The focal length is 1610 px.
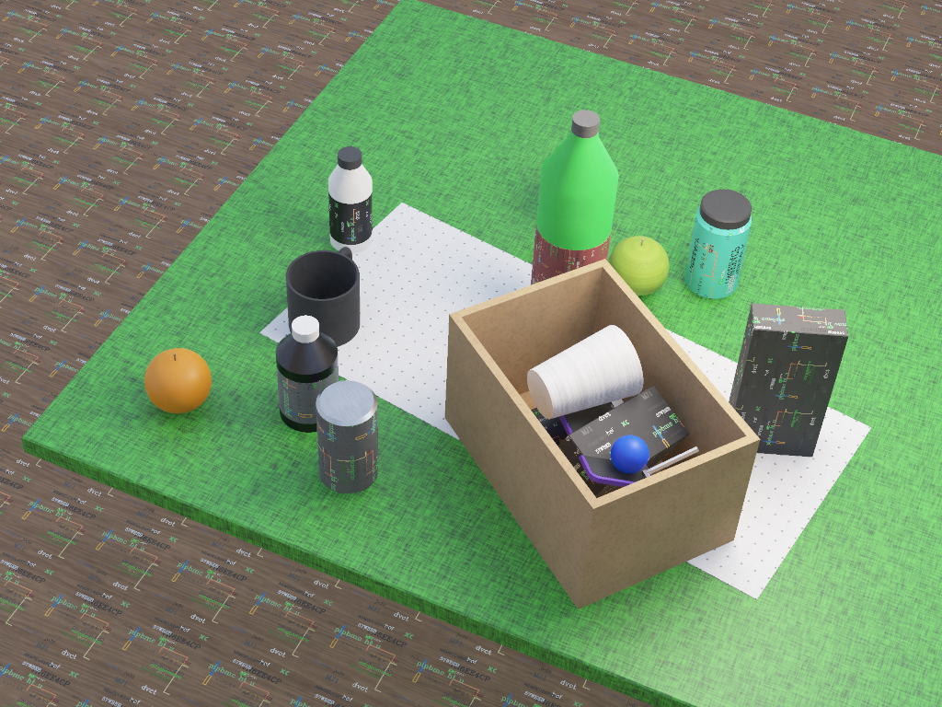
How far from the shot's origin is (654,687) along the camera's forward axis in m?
1.64

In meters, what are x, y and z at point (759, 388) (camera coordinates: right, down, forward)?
(0.318, 0.039, 1.780)

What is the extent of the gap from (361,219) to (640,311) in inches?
16.99

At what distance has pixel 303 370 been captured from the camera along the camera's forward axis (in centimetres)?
178.3

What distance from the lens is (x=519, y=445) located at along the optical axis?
169.6 cm

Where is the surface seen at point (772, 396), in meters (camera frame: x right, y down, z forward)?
(0.333, 0.047, 1.787)

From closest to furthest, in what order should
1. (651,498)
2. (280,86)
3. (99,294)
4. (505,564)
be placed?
(651,498) → (505,564) → (99,294) → (280,86)

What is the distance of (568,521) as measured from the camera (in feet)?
5.39

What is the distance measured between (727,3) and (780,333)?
260.7cm

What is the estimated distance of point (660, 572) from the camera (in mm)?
1734

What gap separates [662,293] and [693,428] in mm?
329

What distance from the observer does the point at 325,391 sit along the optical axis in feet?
5.69

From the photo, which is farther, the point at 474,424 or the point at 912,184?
the point at 912,184

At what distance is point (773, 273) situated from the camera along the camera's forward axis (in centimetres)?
207.0

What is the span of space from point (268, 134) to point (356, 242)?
1.72m

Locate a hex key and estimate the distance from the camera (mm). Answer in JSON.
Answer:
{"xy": [667, 463], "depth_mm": 1677}

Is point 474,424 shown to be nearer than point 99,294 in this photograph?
Yes

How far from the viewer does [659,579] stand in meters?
1.73
